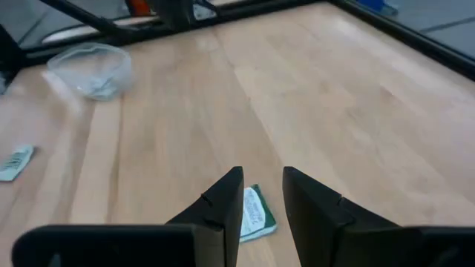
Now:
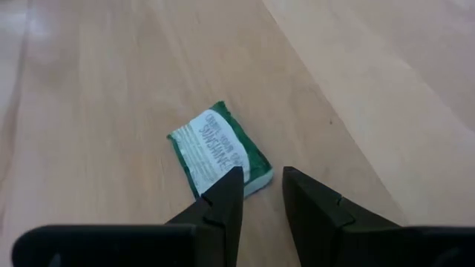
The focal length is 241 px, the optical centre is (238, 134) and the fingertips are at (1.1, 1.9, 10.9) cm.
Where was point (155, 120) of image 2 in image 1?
[201, 186]
